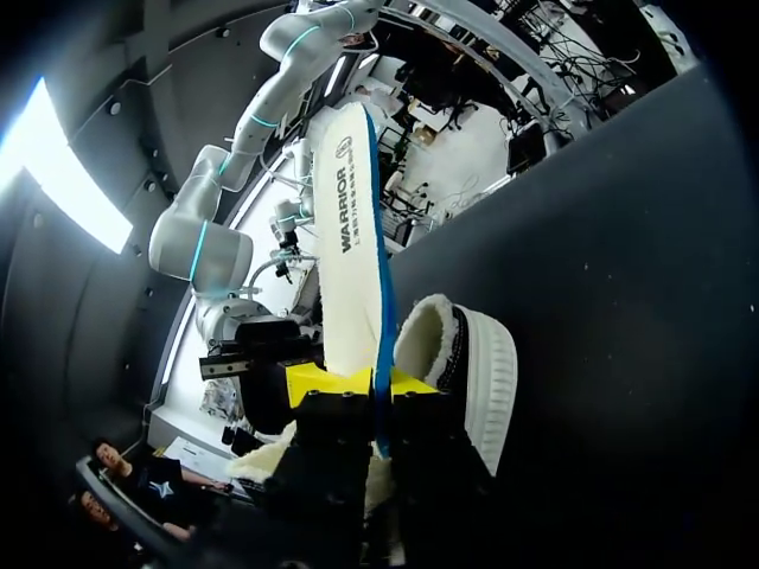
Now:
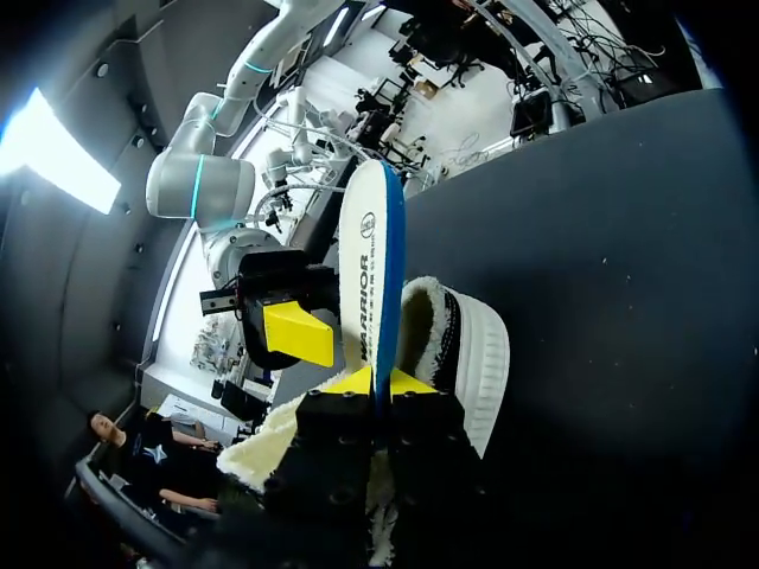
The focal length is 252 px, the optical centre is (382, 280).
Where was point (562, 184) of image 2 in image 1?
[546, 211]
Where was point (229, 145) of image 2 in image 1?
[236, 199]
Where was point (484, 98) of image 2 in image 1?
[480, 139]
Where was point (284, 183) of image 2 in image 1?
[293, 234]
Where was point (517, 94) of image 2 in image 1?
[510, 130]
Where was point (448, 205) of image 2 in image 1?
[447, 246]
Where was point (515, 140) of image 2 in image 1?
[512, 177]
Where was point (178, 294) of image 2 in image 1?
[188, 341]
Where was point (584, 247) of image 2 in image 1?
[568, 265]
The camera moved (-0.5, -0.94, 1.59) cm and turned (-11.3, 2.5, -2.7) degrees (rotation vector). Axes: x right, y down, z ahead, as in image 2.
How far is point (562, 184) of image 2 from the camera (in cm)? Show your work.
Same point in image 1: (546, 211)
Lens distortion: too large to triangulate
Estimated depth: about 13.0 cm
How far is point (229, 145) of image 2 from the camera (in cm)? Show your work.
Same point in image 1: (236, 199)
Lens distortion: too large to triangulate
Estimated depth: about 355.6 cm
